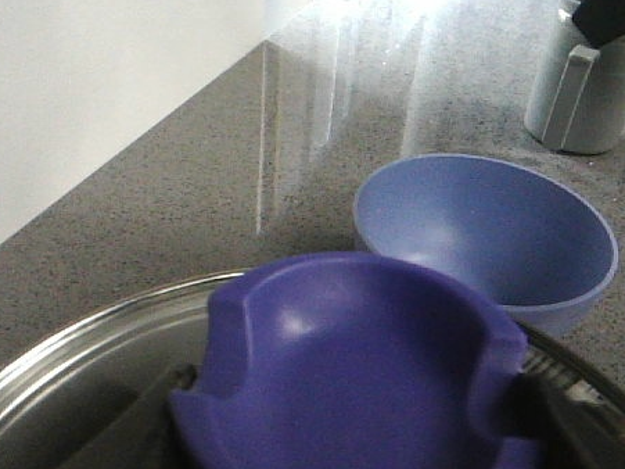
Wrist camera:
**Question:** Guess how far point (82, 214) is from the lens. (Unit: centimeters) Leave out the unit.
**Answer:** 45.9

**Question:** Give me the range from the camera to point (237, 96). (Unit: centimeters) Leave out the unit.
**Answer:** 61.8

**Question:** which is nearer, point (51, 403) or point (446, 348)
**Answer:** point (446, 348)

